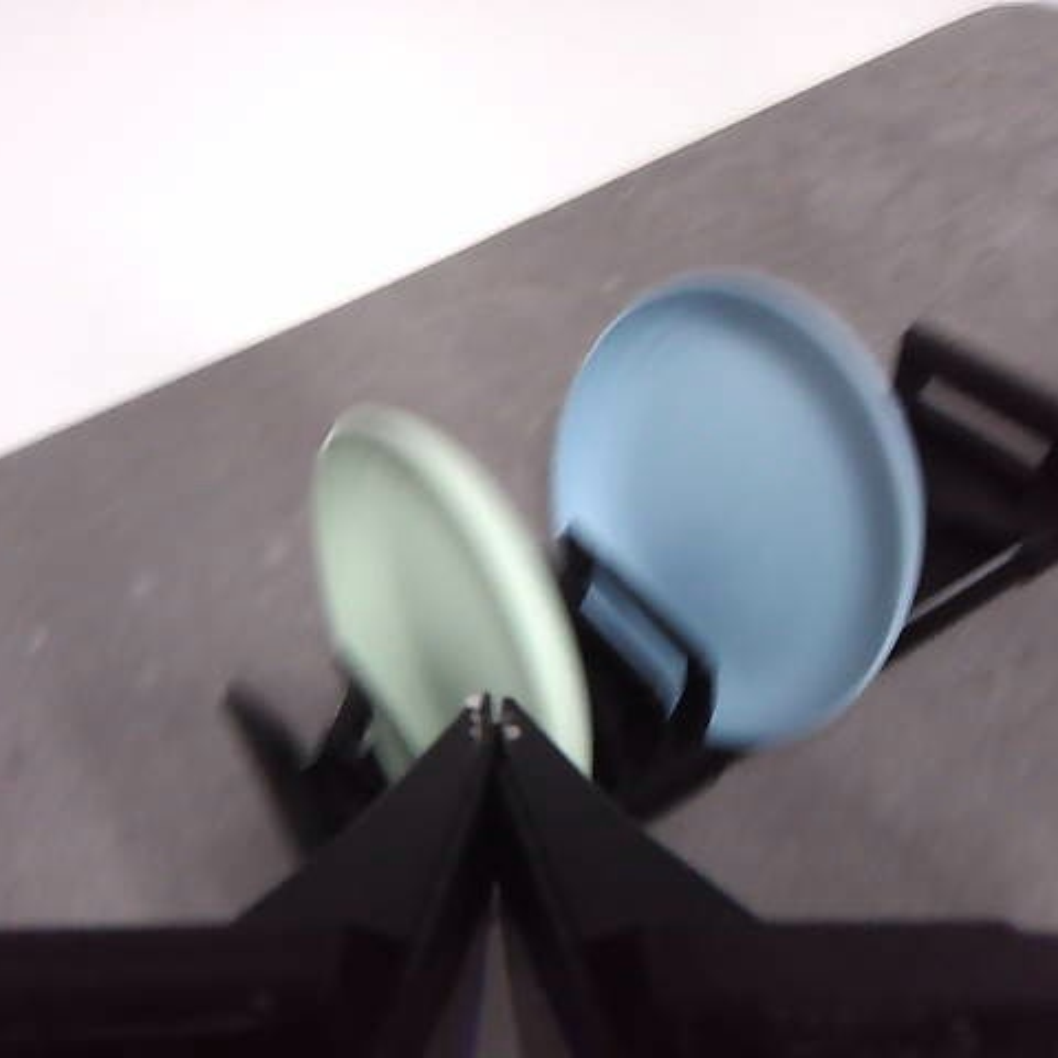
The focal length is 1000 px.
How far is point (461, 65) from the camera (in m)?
0.73
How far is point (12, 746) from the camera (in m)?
0.53
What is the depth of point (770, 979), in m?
0.05
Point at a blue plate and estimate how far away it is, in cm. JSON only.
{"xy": [737, 472], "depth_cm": 42.1}
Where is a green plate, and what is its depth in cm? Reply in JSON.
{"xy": [444, 607], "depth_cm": 41.6}
